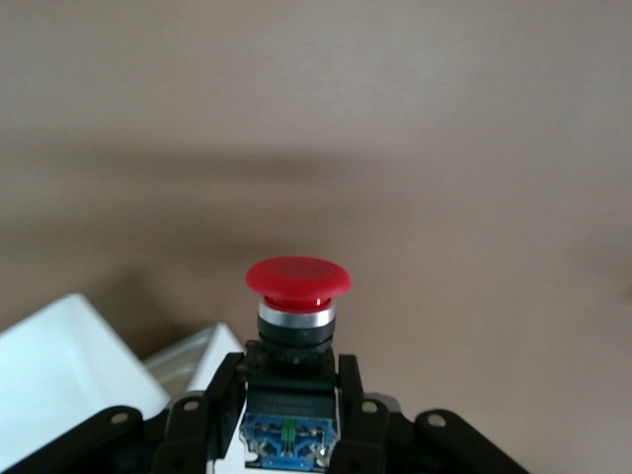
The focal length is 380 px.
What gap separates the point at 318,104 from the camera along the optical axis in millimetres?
406

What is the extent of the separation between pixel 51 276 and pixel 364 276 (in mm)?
386

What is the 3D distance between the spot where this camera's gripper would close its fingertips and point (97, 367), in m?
0.248

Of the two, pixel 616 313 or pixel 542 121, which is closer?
pixel 542 121

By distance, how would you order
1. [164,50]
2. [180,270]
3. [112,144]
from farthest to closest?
[180,270] > [112,144] > [164,50]

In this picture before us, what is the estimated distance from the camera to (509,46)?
38.9cm

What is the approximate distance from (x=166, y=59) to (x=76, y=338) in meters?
0.282

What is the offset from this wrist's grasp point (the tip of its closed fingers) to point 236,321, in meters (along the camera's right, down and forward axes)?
(-0.094, 0.046, 0.325)

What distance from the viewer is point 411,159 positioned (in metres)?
0.425

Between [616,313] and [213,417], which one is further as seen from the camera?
[616,313]

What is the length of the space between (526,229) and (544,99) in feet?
0.479

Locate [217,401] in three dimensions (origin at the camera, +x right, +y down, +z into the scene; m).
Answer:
(-0.033, 0.053, 0.123)

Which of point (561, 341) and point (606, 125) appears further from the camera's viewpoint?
point (561, 341)

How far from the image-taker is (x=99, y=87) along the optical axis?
0.400 m

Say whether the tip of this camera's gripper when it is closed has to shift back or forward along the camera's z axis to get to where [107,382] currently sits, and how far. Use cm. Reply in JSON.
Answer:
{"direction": "forward", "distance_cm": 16.8}

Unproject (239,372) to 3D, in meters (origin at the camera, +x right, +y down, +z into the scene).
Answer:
(-0.030, 0.052, 0.147)

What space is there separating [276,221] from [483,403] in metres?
0.385

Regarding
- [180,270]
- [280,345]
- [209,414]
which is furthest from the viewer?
[180,270]

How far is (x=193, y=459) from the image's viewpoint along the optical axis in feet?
0.290

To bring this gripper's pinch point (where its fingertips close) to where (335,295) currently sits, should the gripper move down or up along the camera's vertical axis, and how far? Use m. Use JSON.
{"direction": "up", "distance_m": 0.038}

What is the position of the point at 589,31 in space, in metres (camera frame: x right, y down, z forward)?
(0.274, -0.210, 0.384)

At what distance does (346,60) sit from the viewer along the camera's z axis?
0.393 meters

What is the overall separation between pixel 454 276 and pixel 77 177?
45.8cm

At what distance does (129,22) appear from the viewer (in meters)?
0.381

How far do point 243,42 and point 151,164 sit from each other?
16.5 centimetres

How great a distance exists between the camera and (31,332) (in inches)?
12.34

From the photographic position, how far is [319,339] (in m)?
0.142
